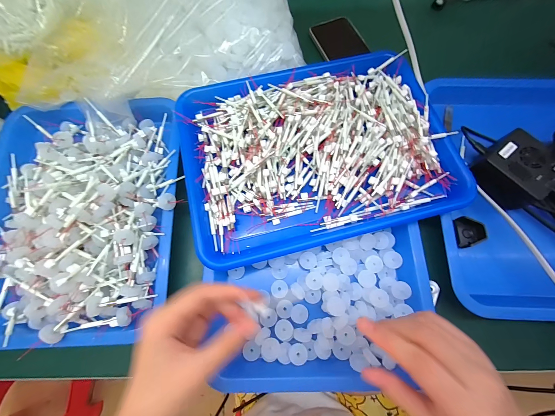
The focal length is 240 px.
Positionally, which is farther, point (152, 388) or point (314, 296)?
point (314, 296)

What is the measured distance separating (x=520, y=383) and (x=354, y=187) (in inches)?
14.47

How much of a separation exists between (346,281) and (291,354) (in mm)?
105

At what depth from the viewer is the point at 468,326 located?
0.354 metres

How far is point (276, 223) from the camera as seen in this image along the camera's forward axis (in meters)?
0.296

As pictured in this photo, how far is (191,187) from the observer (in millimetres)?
290

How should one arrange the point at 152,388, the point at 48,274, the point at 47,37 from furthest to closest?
the point at 47,37 > the point at 48,274 > the point at 152,388

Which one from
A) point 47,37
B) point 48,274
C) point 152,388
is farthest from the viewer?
point 47,37

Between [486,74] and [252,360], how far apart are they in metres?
0.687

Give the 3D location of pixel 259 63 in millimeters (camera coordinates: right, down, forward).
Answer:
(-25, -201, 335)

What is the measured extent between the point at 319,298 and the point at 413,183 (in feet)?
0.606

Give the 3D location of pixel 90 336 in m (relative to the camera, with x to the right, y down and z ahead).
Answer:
(-0.208, 0.143, 0.268)

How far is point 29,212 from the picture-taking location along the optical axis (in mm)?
263

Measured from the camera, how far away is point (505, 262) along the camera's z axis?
0.310m

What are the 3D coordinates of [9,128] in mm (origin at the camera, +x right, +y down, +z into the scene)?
(-391, -116, 352)

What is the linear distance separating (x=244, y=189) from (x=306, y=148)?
9.4cm

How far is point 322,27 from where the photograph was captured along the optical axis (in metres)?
0.430

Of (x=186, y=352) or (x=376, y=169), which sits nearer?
(x=186, y=352)

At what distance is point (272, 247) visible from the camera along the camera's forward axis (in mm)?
296

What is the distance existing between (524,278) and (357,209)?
22.4 cm

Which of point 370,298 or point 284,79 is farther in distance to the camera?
point 284,79

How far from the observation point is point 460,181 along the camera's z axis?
288 millimetres

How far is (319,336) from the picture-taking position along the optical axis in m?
0.280
